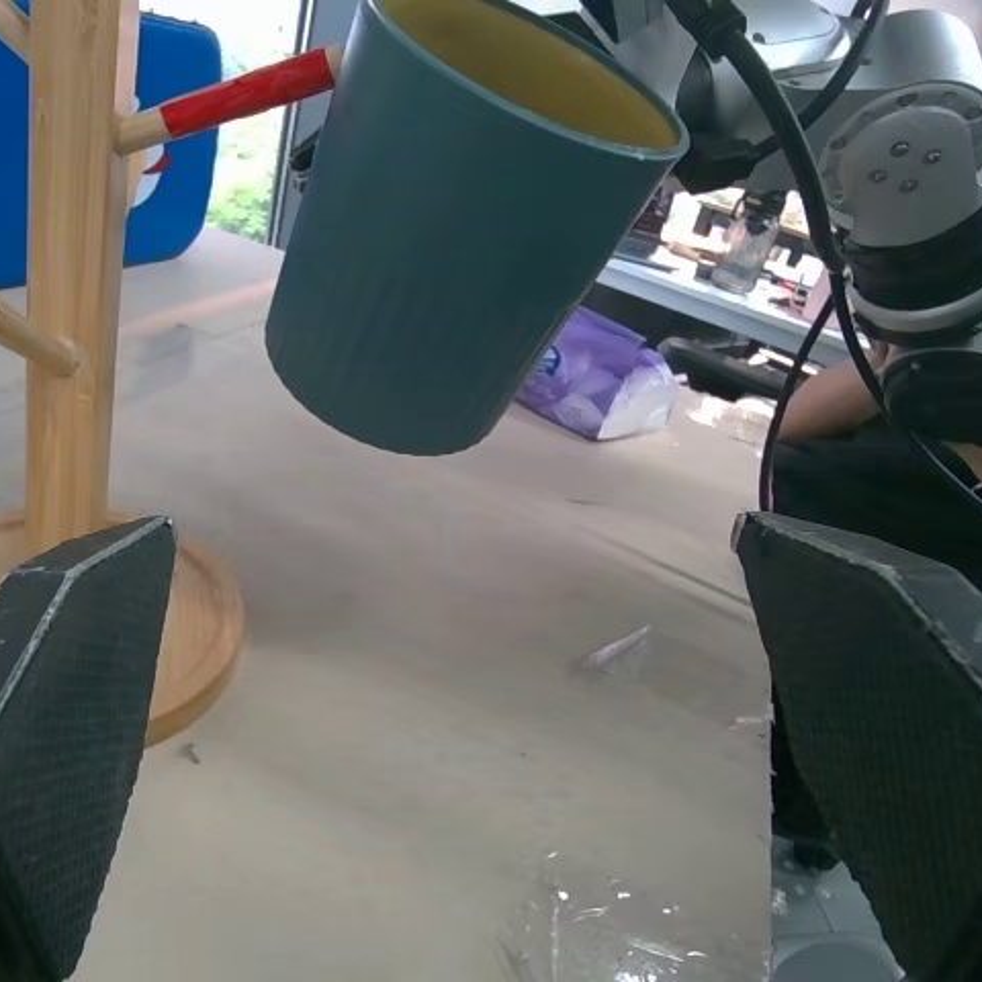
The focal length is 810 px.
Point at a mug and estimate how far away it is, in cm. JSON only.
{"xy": [492, 154], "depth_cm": 17.6}
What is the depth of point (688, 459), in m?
0.54
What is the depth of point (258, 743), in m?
0.24
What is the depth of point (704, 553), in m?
0.42
